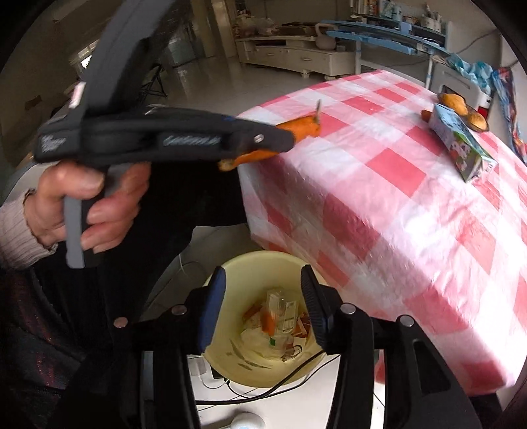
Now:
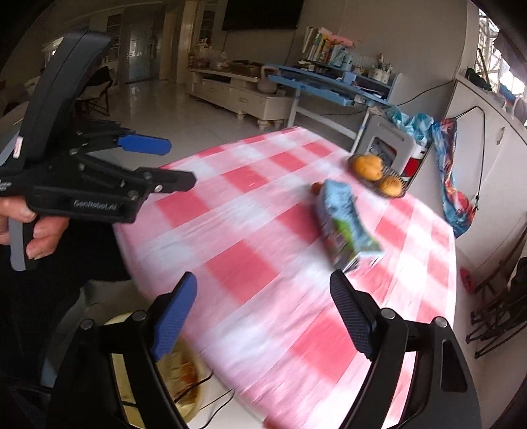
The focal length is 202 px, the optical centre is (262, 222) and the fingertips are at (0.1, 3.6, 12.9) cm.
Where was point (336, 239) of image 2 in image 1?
[460, 148]
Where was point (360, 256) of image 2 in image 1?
[482, 161]
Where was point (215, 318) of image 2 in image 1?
[394, 208]
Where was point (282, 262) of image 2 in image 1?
[426, 167]
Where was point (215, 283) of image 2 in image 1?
[382, 179]
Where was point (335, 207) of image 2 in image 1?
[450, 124]
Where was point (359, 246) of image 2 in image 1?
[479, 153]
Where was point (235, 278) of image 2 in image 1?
[396, 175]
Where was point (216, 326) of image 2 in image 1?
[398, 215]
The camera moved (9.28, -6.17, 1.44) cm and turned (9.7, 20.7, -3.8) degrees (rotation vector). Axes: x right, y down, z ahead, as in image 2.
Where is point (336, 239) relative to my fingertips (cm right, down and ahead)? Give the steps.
Same point in image 1: (460, 148)
Lens distortion: too large to triangulate
Depth by eye ~ 21.3 cm
Right of the camera ~ 8.1 cm
Down from the camera ~ 1.9 cm
Offset = (right, down, depth) - fingertips = (8.1, 1.9, 21.3) - (0.1, 3.6, 12.9) = (8.0, -1.7, 8.4) cm
Is that point where the fingertips would close? no
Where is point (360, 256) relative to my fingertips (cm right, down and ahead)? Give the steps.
Same point in image 1: (482, 161)
Lens distortion: too large to triangulate
Depth by eye ~ 18.3 cm
Right of the camera ~ 9.7 cm
Down from the camera ~ 3.5 cm
Offset = (right, down, depth) - fingertips = (9.7, 3.5, 18.3) - (0.1, 3.6, 12.9) = (9.6, -0.1, 5.4) cm
Is that point where the fingertips would close? no
